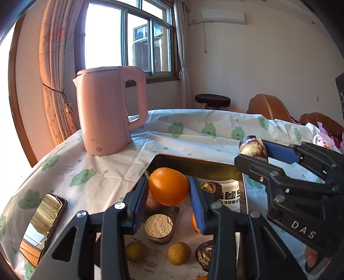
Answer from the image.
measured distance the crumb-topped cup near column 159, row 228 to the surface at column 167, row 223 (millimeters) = 12
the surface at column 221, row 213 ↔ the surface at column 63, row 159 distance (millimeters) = 352
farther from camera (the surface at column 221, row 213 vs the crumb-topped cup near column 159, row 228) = crumb-topped cup near column 159, row 228
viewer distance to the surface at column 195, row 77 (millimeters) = 2263
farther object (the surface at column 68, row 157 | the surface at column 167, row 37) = surface at column 167, row 37
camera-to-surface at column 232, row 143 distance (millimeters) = 332
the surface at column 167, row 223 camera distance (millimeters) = 132
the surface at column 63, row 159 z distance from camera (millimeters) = 254
